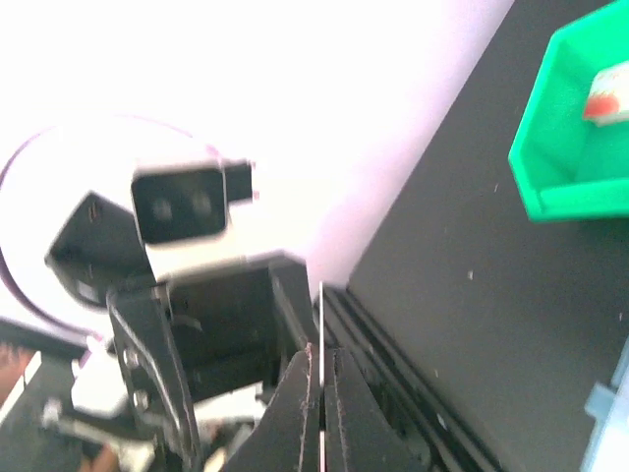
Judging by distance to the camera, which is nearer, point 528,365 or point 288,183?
point 528,365

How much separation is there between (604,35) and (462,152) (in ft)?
0.733

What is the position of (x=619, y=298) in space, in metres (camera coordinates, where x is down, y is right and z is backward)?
(0.047, 0.236, -0.290)

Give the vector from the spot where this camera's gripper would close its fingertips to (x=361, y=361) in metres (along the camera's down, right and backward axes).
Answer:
(0.135, 0.066, -0.425)

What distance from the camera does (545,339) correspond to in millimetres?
325

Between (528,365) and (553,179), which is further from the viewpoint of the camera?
(553,179)

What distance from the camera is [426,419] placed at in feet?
1.285

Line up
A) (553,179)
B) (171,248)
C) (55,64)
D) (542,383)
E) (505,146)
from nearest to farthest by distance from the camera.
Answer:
(171,248), (542,383), (553,179), (505,146), (55,64)

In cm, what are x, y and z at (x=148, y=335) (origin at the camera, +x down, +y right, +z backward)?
(4.0, -6.6, -15.7)

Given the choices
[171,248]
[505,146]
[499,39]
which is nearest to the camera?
[171,248]

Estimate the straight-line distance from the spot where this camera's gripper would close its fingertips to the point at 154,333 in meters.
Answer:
0.092

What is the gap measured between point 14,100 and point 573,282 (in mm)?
714

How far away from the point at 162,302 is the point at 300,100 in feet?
1.752

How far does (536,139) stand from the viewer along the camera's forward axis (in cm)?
35.0

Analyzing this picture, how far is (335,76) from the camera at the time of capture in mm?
646

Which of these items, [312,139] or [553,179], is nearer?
[553,179]

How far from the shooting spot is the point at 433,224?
1.753ft

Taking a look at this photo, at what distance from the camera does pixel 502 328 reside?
1.201ft

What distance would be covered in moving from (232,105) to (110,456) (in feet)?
3.945

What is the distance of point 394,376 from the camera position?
0.456 m

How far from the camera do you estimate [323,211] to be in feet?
2.307

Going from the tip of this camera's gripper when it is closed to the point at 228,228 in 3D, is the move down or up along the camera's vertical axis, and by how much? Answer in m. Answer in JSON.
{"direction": "up", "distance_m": 0.038}

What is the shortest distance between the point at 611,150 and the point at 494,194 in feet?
0.412

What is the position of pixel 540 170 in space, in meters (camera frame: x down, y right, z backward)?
(-0.061, 0.210, -0.349)

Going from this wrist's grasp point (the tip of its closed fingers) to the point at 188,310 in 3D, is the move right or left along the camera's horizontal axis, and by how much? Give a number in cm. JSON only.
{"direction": "left", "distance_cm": 6.2}

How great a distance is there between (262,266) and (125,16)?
53.9cm

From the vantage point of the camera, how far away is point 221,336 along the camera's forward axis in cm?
19.7
